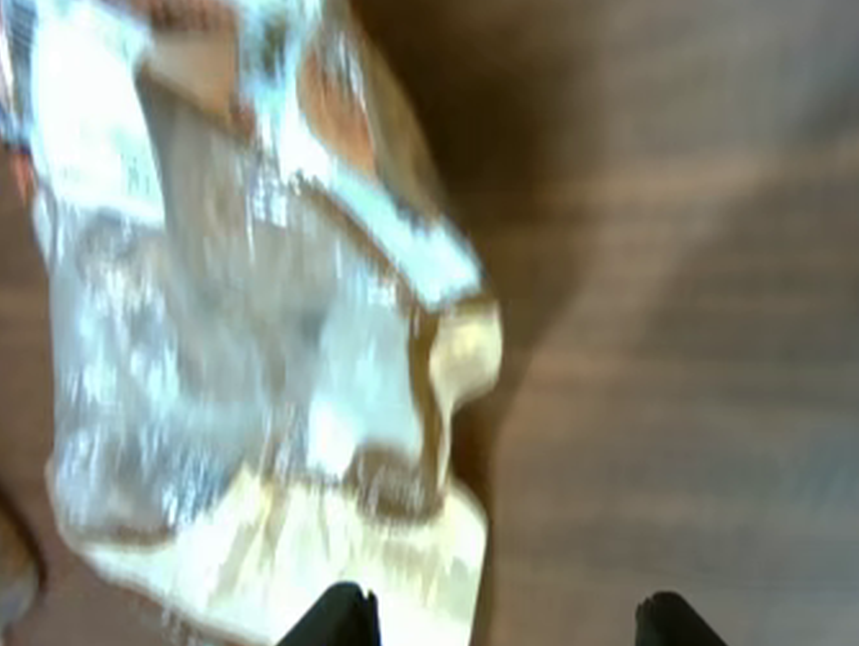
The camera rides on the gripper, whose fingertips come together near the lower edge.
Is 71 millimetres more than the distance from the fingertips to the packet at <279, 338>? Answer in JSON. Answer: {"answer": false}
